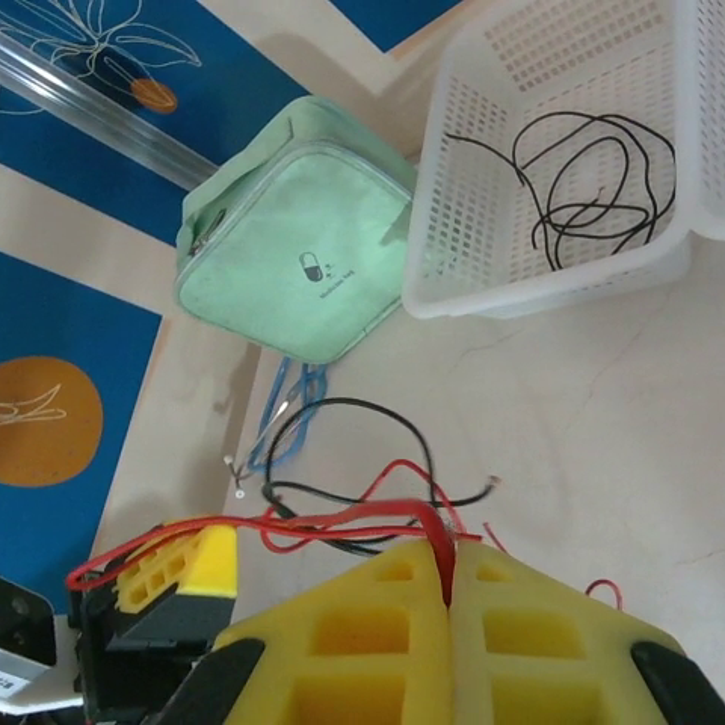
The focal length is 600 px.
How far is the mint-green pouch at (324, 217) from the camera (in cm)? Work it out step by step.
True size ≈ 26.6 cm
Edges: (217, 325), (393, 149)
Apparent size = √((393 − 217)² + (325 − 149)²) = 249 px
Depth = focal length × true size / apparent size = 600 × 26.6 / 249 = 64.1 cm
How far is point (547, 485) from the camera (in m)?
0.498
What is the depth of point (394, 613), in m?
0.072
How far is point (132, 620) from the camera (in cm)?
29.2
